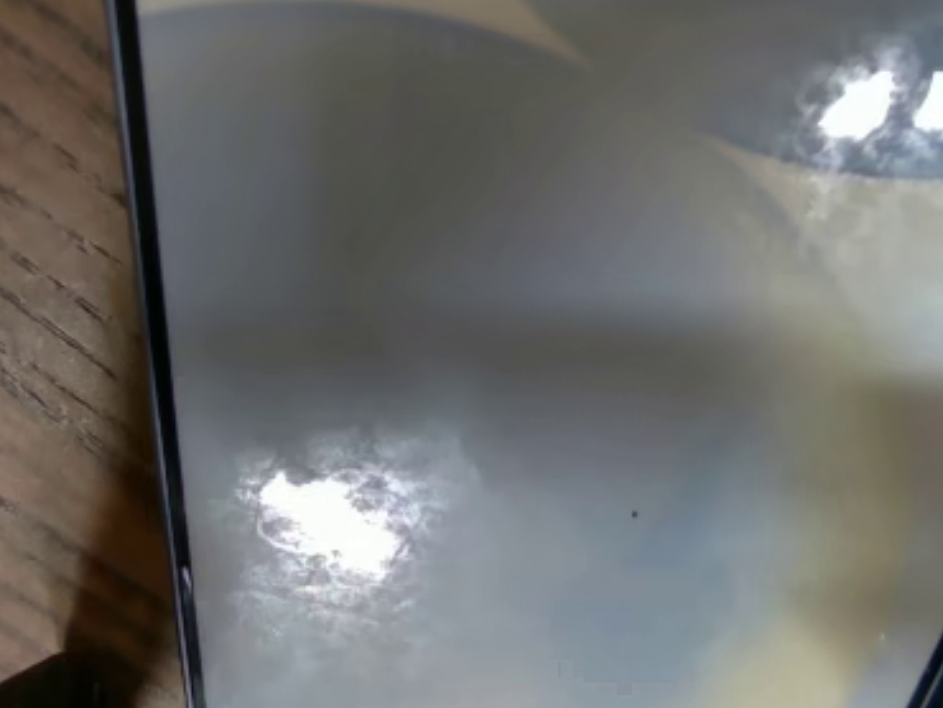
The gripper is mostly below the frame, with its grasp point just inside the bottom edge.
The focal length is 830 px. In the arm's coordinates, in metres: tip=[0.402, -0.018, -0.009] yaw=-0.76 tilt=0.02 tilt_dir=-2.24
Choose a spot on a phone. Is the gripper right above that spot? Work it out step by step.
Phone: at (648, 238)
Where the gripper would land: (503, 701)
Gap right in the image: about 0.011 m
Gap up in the image: about 0.055 m
Image right, in the arm's axes = (cos(yaw), sin(yaw)) = (cos(-0.76), sin(-0.76)) = (0.725, -0.689)
Image up, in the arm's axes = (-sin(yaw), cos(yaw)) = (0.689, 0.725)
Move = gap right * image right + gap up * image up = 0.011 * (0.725, -0.689) + 0.055 * (0.689, 0.725) = (0.046, 0.032) m
New position = tip + move = (0.402, -0.018) + (0.046, 0.032) = (0.448, 0.014) m
Distance to move = sqrt(0.046^2 + 0.032^2) = 0.056 m
Lined up (within 0.02 m)? 0.056 >= 0.02, so no
